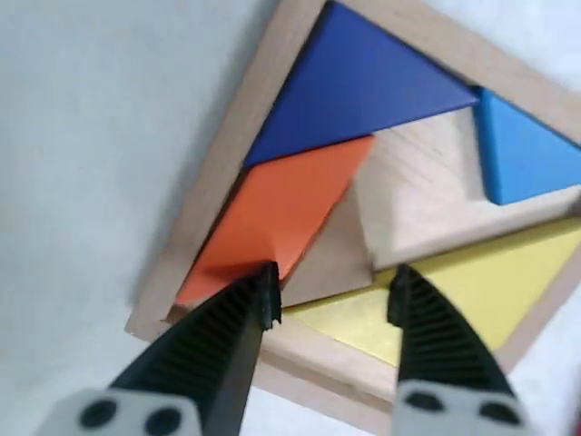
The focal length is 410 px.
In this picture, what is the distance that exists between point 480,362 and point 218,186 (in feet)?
0.260

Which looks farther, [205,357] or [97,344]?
[97,344]

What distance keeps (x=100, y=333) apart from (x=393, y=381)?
101 mm

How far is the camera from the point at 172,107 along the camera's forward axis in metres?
0.118

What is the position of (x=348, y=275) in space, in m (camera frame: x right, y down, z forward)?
(0.015, 0.018, 0.130)

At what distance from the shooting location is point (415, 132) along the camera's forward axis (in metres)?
0.120

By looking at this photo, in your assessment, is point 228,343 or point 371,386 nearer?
point 228,343

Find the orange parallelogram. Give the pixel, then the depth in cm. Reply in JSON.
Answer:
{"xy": [282, 204], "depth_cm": 11.9}

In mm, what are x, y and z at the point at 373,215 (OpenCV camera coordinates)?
(23, -1, 127)

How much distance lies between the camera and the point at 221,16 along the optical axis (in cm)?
11.2

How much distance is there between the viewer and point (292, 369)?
140mm

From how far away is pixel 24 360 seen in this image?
0.138 m

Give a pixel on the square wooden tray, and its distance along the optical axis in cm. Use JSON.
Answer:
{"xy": [272, 91], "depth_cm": 11.0}

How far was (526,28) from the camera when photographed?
4.48 inches

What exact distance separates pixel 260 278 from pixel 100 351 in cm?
6.6

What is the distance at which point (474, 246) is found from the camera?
132 mm

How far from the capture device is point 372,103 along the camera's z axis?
11.1 cm

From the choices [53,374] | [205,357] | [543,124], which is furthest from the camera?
[53,374]

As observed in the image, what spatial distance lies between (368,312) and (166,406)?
0.075 metres
